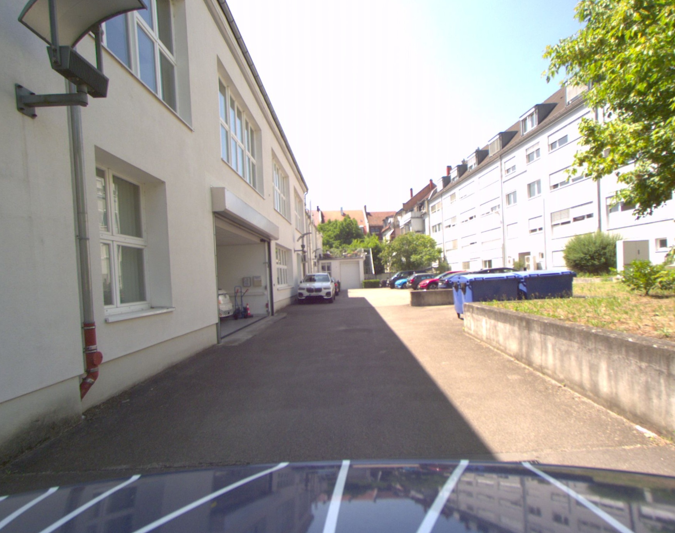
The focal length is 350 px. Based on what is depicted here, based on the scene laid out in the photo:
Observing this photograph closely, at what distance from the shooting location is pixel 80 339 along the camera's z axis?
4.04 metres

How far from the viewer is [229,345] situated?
8952 mm

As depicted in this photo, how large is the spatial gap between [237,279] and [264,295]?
1321 millimetres

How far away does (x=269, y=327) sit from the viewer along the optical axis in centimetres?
1214

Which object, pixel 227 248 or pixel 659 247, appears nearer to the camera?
pixel 227 248

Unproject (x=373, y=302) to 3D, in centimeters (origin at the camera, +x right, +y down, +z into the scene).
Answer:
(210, 214, 2063)

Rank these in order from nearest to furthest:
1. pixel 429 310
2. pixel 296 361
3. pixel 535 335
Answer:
pixel 535 335
pixel 296 361
pixel 429 310

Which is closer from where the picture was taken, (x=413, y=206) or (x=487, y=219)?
(x=487, y=219)

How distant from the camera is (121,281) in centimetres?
615

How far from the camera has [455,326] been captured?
389 inches

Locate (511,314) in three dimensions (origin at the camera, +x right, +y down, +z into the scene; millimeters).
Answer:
(3385, 948, 6701)

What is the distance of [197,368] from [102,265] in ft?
8.47

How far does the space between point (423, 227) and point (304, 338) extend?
51.7 meters

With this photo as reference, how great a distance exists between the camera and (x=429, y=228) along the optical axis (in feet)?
183

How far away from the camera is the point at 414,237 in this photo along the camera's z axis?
165 feet

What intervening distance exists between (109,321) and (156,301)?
1001 mm

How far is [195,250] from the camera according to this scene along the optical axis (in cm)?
758

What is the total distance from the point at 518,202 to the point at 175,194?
32332 millimetres

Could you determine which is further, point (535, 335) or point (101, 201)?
point (101, 201)

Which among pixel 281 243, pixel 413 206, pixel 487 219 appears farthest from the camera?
pixel 413 206

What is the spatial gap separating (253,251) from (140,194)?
8348 millimetres

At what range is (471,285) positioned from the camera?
8.07 m

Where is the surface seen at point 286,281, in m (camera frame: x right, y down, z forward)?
(-2.93, 0.89, 19.87)
